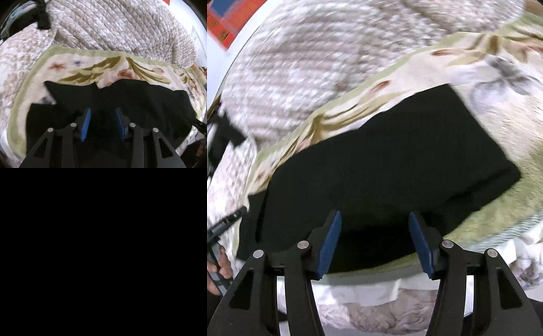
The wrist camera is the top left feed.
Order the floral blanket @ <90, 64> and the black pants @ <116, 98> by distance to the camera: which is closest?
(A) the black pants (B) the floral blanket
(A) the black pants
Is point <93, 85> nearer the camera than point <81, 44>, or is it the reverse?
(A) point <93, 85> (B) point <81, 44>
(A) point <93, 85>
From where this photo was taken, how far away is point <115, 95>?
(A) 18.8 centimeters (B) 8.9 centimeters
(A) 18.8 centimeters
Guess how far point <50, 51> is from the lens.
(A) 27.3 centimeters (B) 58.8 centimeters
(A) 27.3 centimeters
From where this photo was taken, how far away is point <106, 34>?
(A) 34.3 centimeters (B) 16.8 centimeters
(A) 34.3 centimeters
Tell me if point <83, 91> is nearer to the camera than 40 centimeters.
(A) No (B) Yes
(B) Yes
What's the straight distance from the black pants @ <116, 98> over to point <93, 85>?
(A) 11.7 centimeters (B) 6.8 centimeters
(B) 6.8 centimeters
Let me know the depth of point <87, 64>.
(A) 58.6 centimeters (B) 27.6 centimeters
(B) 27.6 centimeters
